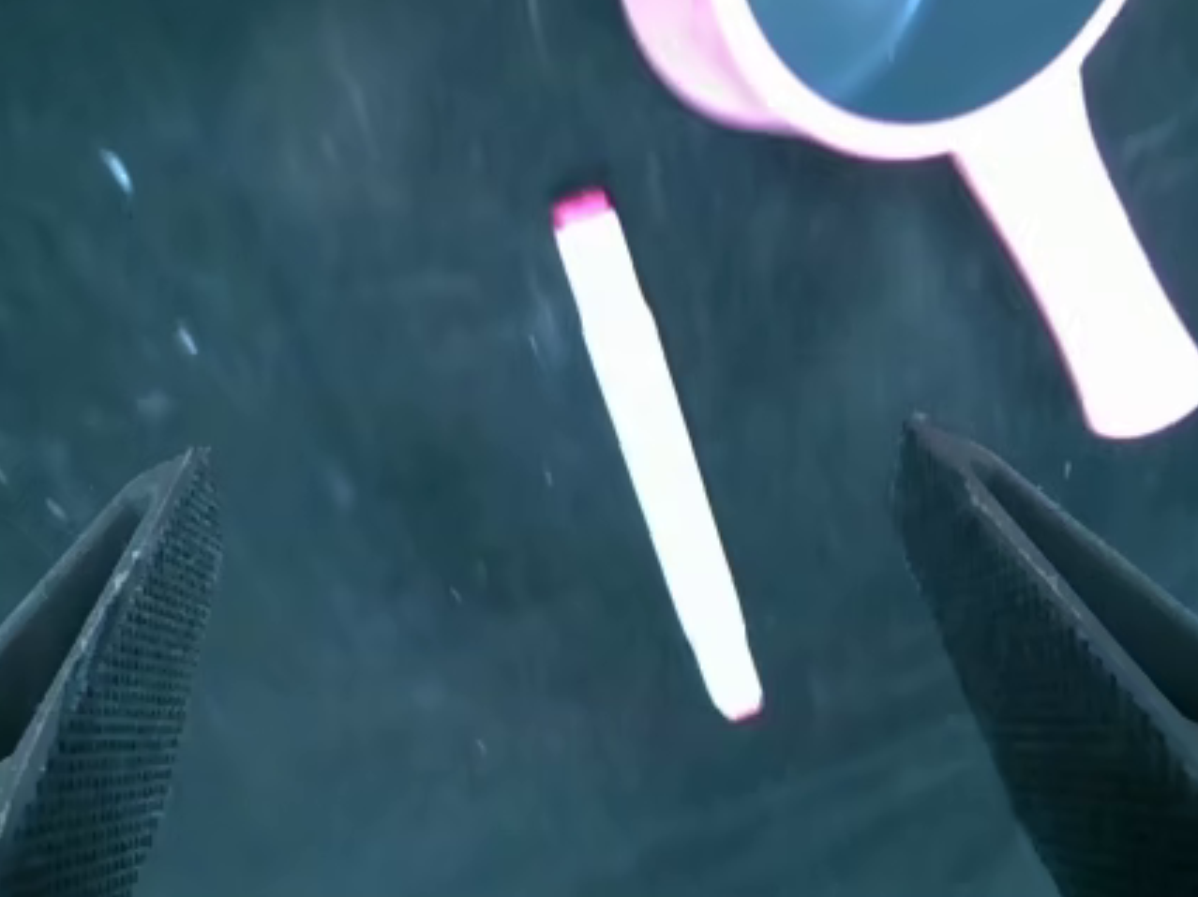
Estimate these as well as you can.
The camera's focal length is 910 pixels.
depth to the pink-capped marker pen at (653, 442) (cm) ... 22.3
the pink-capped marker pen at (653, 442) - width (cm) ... 1.7
